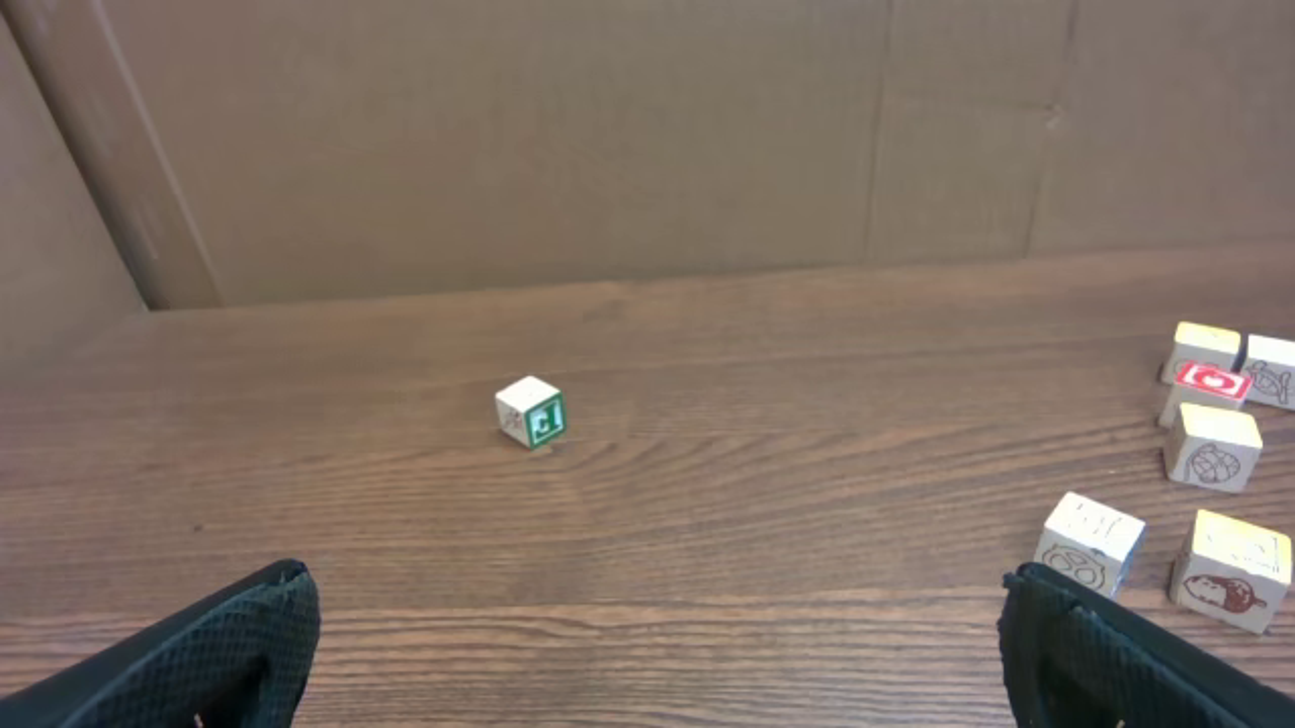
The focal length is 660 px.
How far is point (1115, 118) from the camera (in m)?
0.54
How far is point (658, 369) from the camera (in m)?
0.47
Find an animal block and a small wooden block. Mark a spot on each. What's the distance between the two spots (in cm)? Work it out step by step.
Animal block: at (1217, 443), depth ~ 31.6 cm
Small wooden block: at (529, 403), depth ~ 39.0 cm
Gap in the image plane ~ 34.7 cm
Depth gap = 39.0 - 31.6 = 7.4 cm
Distance = sqrt(gap in the image plane**2 + depth gap**2) = sqrt(34.7**2 + 7.4**2) = 35.5 cm
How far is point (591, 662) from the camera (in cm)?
27.3
